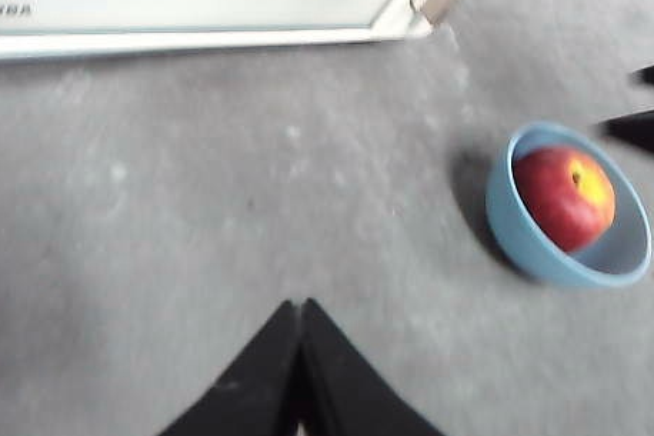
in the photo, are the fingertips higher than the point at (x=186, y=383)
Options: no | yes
yes
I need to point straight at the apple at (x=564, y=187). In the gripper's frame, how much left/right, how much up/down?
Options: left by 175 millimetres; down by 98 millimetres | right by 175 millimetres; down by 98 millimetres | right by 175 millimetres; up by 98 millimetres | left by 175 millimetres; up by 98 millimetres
right by 175 millimetres; down by 98 millimetres
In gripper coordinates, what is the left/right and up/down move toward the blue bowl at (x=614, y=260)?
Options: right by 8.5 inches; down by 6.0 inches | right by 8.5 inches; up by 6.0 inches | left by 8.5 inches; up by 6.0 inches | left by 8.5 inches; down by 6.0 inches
right by 8.5 inches; down by 6.0 inches
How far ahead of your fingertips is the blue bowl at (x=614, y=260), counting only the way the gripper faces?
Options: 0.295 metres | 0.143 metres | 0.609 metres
0.295 metres
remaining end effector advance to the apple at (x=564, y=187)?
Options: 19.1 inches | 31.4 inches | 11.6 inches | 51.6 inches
11.6 inches
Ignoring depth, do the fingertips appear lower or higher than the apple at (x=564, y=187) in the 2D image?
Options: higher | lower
lower
